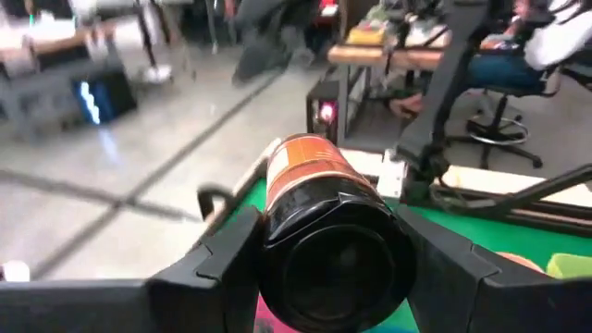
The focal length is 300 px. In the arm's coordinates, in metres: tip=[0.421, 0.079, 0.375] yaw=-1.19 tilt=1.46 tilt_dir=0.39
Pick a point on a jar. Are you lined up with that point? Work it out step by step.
Jar: at (320, 216)
Spot straight below the gripper: (326, 221)
Offset right in the image ≈ -0.004 m
Offset up in the image ≈ -0.023 m
Image right, in the arm's axes = (cos(yaw), sin(yaw)) = (cos(-1.19), sin(-1.19)) = (0.372, -0.928)
Image up, in the arm's axes = (-sin(yaw), cos(yaw)) = (0.928, 0.372)
Move = offset right × image right + offset up × image up = -0.004 × (0.372, -0.928) + (-0.023) × (0.928, 0.372) = (-0.023, -0.005) m
Goal = tip + move = (0.421, 0.079) + (-0.023, -0.005) = (0.398, 0.074) m
Length of the move = √((-0.023)² + (-0.005)²) = 0.024 m
Lined up (within 0.02 m)? 0.024 ≥ 0.02, so no
